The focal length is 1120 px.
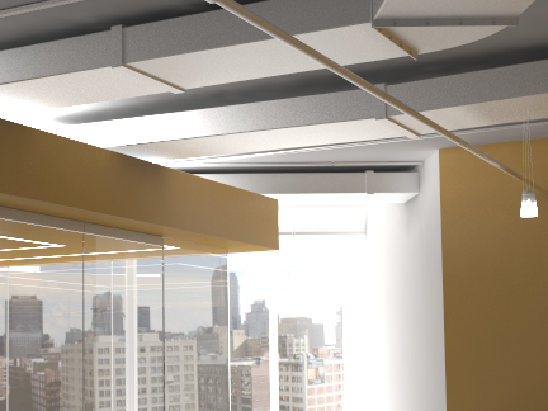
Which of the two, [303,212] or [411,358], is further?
[303,212]

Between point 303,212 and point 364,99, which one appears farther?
point 303,212

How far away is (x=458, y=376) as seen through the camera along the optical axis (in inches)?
573

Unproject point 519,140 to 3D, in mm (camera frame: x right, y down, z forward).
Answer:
(3040, -804, 14579)

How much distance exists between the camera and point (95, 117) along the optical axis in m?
12.5

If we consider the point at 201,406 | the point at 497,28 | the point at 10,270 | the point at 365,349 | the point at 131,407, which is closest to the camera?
the point at 497,28

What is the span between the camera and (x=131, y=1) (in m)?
8.65

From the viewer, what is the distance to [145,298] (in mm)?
13157

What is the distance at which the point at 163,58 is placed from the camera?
28.9ft

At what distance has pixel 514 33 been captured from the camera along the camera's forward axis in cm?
991

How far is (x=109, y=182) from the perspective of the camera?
1172 centimetres

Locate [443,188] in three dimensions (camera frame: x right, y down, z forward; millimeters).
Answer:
(2170, -212, 14951)

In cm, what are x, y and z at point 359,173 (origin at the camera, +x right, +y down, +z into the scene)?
(118, -45, 1609)

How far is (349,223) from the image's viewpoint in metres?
22.1

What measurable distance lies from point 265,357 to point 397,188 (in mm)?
7402

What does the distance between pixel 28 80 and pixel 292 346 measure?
45.9ft

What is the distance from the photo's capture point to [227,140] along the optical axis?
11674mm

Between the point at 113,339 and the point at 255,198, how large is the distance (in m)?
3.34

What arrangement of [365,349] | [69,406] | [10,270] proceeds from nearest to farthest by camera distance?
[10,270], [69,406], [365,349]

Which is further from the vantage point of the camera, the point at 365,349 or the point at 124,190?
the point at 365,349

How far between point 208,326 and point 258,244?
1291 millimetres

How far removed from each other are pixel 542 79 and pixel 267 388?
13.4m

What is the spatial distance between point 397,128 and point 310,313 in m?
11.9
